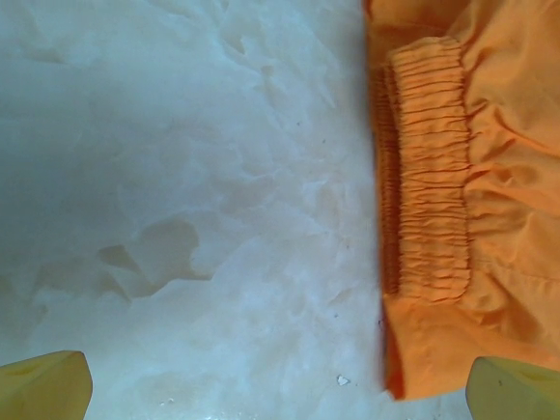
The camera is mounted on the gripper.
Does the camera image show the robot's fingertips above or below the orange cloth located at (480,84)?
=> In the camera image, the robot's fingertips are below the orange cloth located at (480,84).
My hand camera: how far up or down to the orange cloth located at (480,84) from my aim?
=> Relative to where the jaws point in the wrist view, the orange cloth is 5.4 cm up.
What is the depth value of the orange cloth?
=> Relative to the camera, the orange cloth sits at a depth of 22.1 cm.
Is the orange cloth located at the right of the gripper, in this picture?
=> yes
